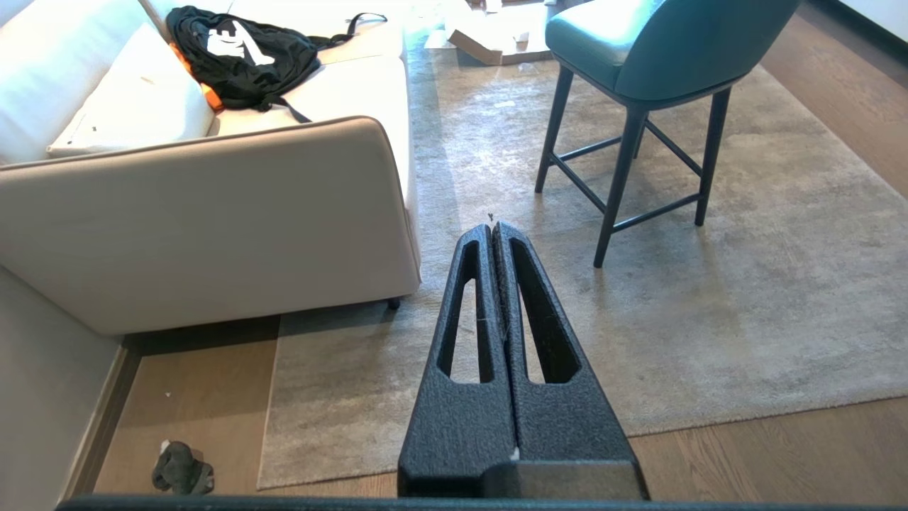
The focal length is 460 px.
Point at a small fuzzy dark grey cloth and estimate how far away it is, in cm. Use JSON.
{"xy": [181, 468], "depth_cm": 103.5}
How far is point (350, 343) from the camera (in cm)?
126.7
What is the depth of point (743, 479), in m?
0.995
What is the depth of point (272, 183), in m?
0.850
